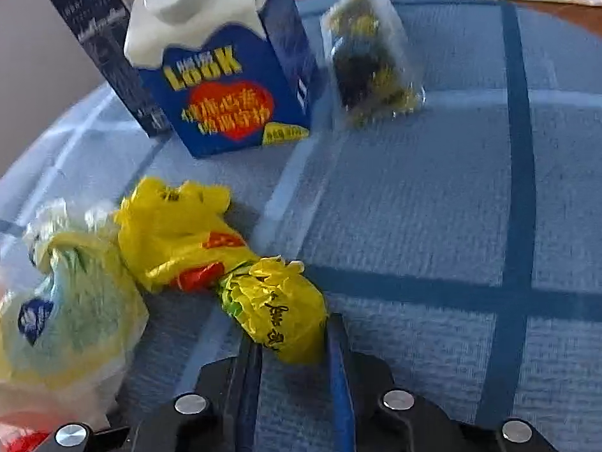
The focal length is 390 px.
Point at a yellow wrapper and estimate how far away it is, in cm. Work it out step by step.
Location: (269, 297)
Opposite edges: (249, 265), (311, 363)
Apparent span = sqrt((311 - 249)^2 + (363 - 265)^2) = 116 px
Physical span ≈ 3.8 cm
Depth = focal length * physical span / apparent span = 390 * 3.8 / 116 = 12.8 cm
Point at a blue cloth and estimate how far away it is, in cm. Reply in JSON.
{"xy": [556, 248], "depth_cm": 11.5}
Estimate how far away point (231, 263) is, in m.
0.139
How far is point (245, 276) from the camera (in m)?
0.129
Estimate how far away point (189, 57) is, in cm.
16.7
